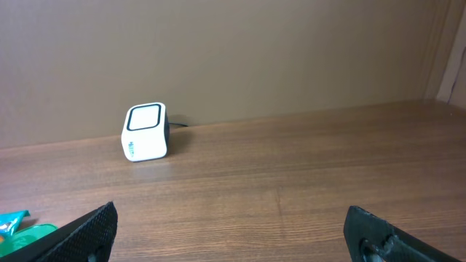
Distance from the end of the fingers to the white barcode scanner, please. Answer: about 43.8 centimeters
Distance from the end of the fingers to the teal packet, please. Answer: about 43.2 centimeters
